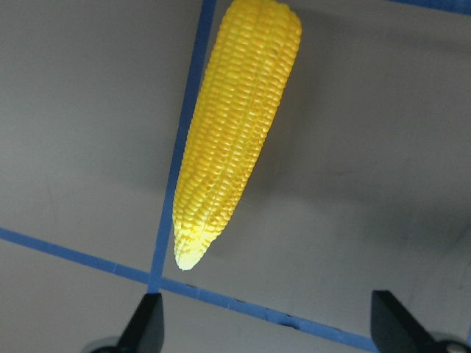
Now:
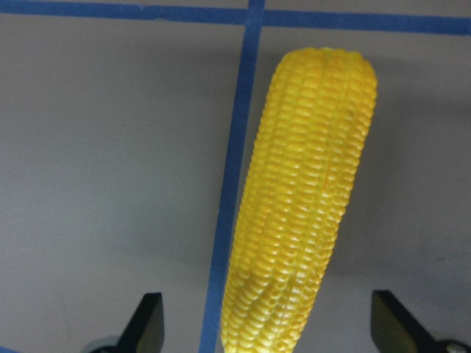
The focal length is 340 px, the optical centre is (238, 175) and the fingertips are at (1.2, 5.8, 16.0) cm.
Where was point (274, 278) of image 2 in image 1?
[211, 171]
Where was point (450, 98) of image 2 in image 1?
[362, 49]
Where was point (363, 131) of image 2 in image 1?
[285, 67]
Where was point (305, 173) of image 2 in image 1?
[238, 96]
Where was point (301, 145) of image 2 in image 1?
[236, 73]
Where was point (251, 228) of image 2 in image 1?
[197, 135]
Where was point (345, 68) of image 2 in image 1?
[274, 16]
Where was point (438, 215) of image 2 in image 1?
[341, 140]
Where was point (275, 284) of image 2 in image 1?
[211, 175]
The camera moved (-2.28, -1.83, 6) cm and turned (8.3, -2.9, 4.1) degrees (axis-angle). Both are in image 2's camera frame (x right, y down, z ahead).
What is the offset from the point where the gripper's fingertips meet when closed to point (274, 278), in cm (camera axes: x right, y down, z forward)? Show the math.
Same point in image 1: (211, 171)
Lens distortion: small
With the camera's turn undone = (211, 171) rotated by (-8.3, 2.9, -4.1) degrees = (230, 222)
Shift in y = 222 - 278 = -56 px
Pixels from centre = 222 - 175 = 47 px
Depth = (focal length * move down - pixels from centre * move ahead) / shift = (340 * (-1.83) - 47 * 6) / (-56) = (-622.2 - 282) / (-56) = -904.2 / (-56) = 16.1 cm
Right of the camera = (x - centre x) * depth / focal length = (274 - 238) * 16.1 / 340 = 1.7 cm
Down from the camera = (y - centre y) * depth / focal length = (278 - 175) * 16.1 / 340 = 4.9 cm
From the fingertips = (right, down, depth) - fingertips = (1.7, 4.9, 16.1) - (1.2, 5.8, 16.0) = (0.5, -0.9, 0.1) cm
Would closing now pinch that exact spot? yes
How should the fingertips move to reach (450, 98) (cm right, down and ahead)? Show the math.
Same point in image 1: (362, 49)
Lens distortion: small
With the camera's turn undone = (362, 49) rotated by (-8.3, 2.9, -4.1) degrees = (369, 92)
Shift in x = 369 - 450 = -81 px
Pixels from centre = 369 - 238 = 131 px
Depth = (focal length * move right - pixels from centre * move ahead) / shift = (340 * (-2.28) - 131 * 6) / (-81) = (-775.2 - 786) / (-81) = -1561.2 / (-81) = 19.3 cm
Right of the camera = (x - centre x) * depth / focal length = (450 - 238) * 19.3 / 340 = 12.0 cm
Down from the camera = (y - centre y) * depth / focal length = (98 - 175) * 19.3 / 340 = -4.4 cm
From the fingertips = (right, down, depth) - fingertips = (12.0, -4.4, 19.3) - (1.2, 5.8, 16.0) = (10.8, -10.2, 3.3) cm
Would closing now pinch that exact spot? no
